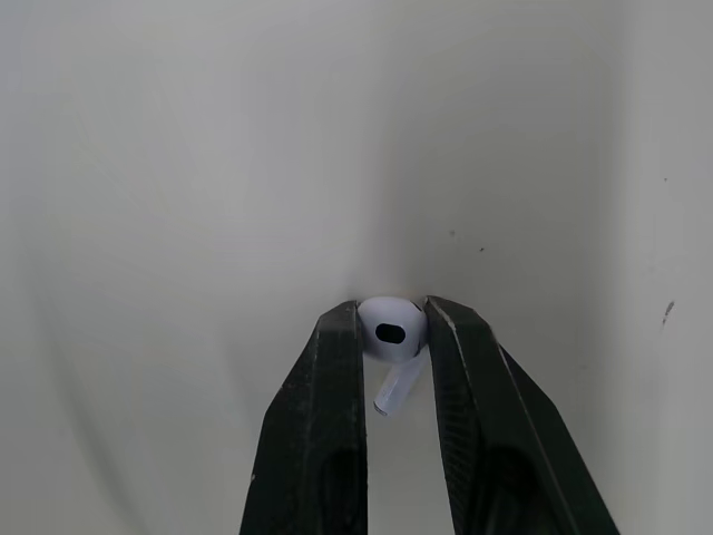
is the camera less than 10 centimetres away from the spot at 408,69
yes
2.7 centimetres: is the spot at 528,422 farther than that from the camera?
yes
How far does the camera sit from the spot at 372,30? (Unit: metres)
about 0.084 metres
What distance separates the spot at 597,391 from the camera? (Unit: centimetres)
about 10.8 centimetres
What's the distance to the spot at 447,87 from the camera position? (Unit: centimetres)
about 8.8 centimetres
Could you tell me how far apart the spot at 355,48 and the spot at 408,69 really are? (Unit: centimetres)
about 1.1 centimetres
